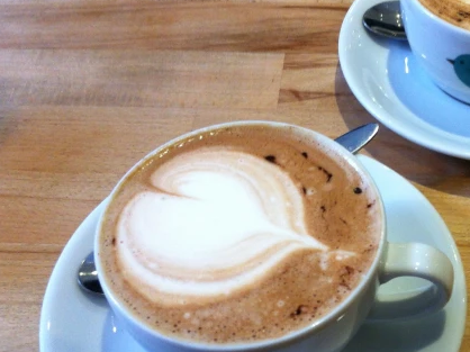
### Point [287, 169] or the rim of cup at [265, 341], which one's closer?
rim of cup at [265, 341]

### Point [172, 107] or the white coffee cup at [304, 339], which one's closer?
white coffee cup at [304, 339]

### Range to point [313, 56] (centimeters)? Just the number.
48.4

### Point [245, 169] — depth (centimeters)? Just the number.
33.9

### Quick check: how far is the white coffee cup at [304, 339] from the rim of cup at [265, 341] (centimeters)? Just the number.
1.3

